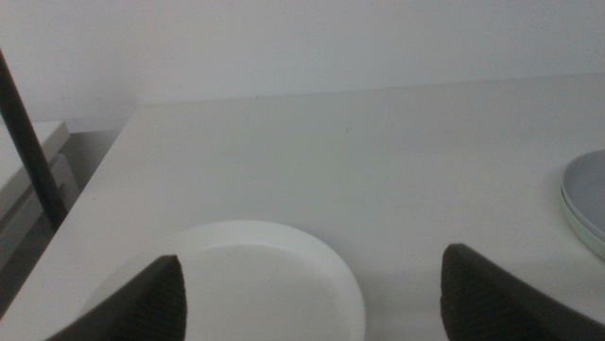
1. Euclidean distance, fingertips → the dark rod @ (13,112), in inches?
14.2 inches.
